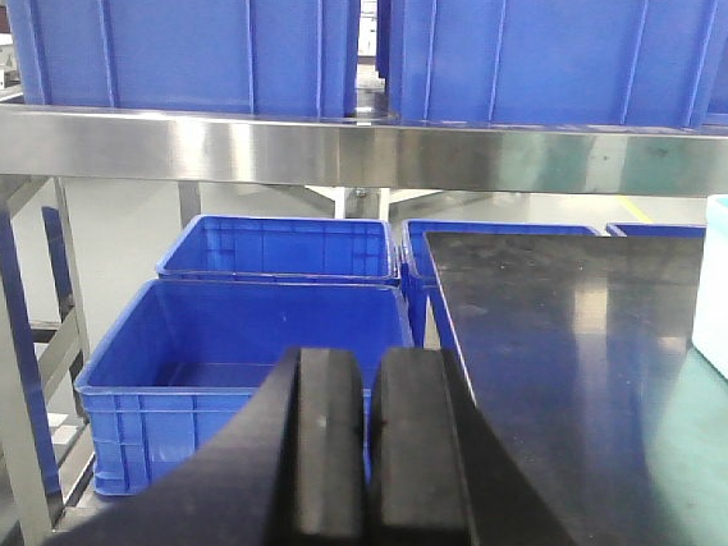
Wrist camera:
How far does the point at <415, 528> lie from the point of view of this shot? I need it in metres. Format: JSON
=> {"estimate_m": 0.076}
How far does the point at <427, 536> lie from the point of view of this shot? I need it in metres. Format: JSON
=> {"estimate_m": 0.075}
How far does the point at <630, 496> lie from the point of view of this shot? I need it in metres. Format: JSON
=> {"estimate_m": 0.312}
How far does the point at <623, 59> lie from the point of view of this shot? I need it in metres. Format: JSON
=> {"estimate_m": 0.633}
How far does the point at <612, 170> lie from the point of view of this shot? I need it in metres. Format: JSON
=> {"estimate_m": 0.605}
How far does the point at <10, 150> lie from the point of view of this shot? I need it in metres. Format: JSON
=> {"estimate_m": 0.582}
